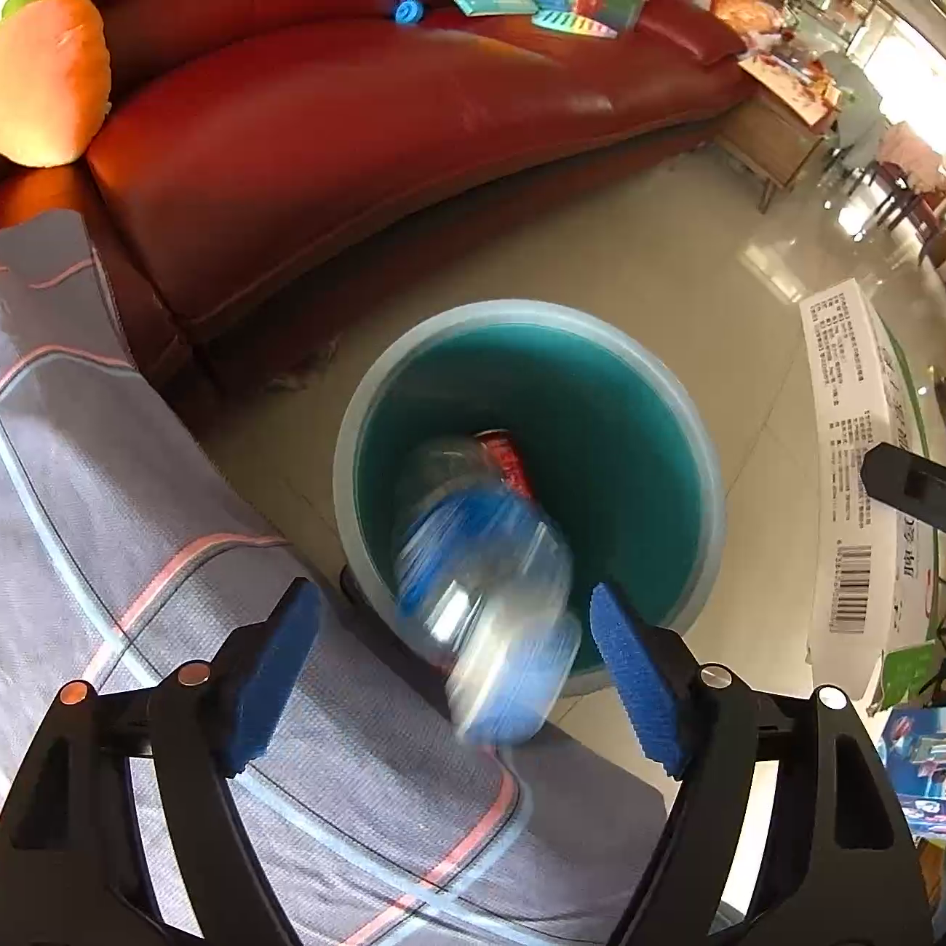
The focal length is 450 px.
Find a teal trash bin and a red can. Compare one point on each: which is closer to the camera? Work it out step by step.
Teal trash bin: at (616, 451), depth ≈ 34.0 cm
Red can: at (499, 442), depth ≈ 39.3 cm
Depths: 34.0 < 39.3
Closer: teal trash bin
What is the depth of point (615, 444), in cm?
33.8
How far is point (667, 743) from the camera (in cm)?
6.2
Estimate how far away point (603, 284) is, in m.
0.867
